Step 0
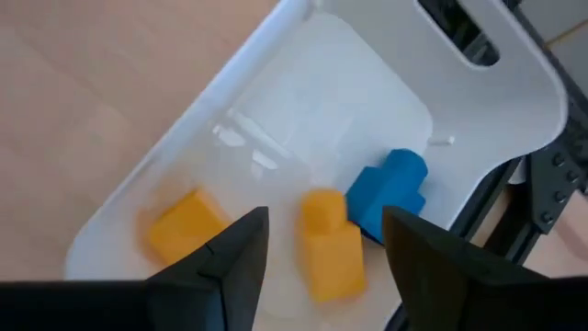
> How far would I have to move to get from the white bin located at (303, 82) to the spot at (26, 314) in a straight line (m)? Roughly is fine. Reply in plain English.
Measured point to point, the white bin located at (303, 82) and the spot at (26, 314) are 0.18 meters apart.
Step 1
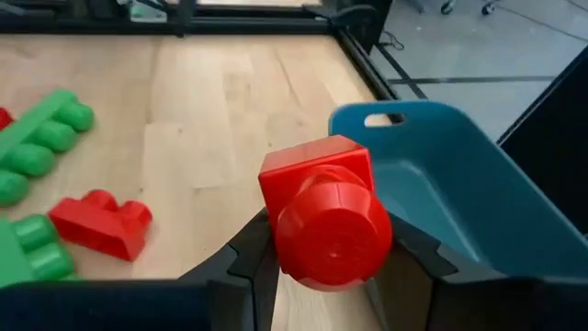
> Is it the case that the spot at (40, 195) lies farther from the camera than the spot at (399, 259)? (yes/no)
yes
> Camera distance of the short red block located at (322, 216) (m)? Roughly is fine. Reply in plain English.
The short red block located at (322, 216) lies at roughly 0.07 meters from the camera.
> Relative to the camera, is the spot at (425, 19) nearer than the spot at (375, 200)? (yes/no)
no
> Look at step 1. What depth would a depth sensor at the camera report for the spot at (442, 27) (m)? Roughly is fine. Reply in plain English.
The range from the camera to the spot at (442, 27) is 2.88 meters.
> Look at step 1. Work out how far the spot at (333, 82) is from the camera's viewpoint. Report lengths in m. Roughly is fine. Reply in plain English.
The distance between the lens and the spot at (333, 82) is 0.45 meters.
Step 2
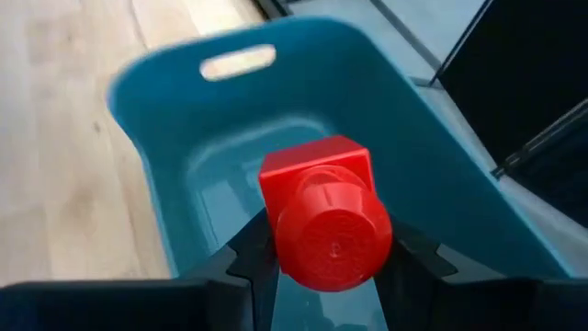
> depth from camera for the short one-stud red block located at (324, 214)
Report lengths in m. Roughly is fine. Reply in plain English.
The depth at the short one-stud red block located at (324, 214) is 0.07 meters.
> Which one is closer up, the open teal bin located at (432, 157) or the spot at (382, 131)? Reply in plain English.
Of the open teal bin located at (432, 157) and the spot at (382, 131), the shallower in depth is the open teal bin located at (432, 157).
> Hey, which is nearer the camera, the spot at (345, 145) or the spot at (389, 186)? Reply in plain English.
For the spot at (345, 145) versus the spot at (389, 186), closer to the camera is the spot at (345, 145).
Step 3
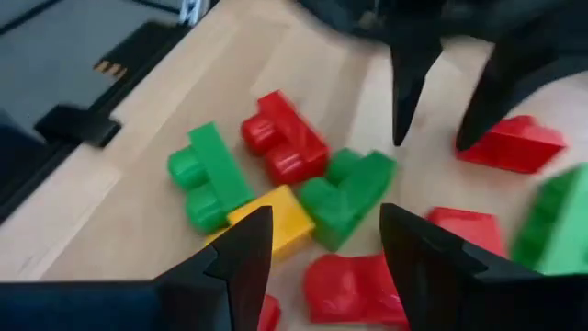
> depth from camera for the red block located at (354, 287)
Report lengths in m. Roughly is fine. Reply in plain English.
The depth of the red block located at (354, 287) is 0.14 meters.
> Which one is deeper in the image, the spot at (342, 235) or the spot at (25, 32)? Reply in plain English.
Comparing how far the spot at (25, 32) and the spot at (342, 235) are from the camera, the farther is the spot at (25, 32).
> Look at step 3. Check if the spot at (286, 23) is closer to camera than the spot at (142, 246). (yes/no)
no
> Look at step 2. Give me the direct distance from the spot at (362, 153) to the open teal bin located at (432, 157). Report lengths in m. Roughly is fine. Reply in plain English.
Taking depth into account, the spot at (362, 153) and the open teal bin located at (432, 157) are 0.09 meters apart.
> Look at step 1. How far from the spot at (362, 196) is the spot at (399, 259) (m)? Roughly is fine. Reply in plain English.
The direct distance between the spot at (399, 259) and the spot at (362, 196) works out to 0.02 meters.
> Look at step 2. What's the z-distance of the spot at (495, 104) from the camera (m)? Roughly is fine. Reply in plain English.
The spot at (495, 104) sits 1.18 meters from the camera.
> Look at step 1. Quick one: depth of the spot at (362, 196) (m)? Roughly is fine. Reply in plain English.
The camera is separated from the spot at (362, 196) by 0.07 meters.
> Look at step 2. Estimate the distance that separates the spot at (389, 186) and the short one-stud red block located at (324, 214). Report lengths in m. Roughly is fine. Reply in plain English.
The short one-stud red block located at (324, 214) lies at a distance from the spot at (389, 186) of about 0.14 meters.
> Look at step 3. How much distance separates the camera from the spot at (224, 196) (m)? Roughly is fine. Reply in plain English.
The distance from the camera to the spot at (224, 196) is 0.17 meters.
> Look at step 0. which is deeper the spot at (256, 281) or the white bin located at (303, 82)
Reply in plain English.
Out of the spot at (256, 281) and the white bin located at (303, 82), the one further from the camera is the white bin located at (303, 82).
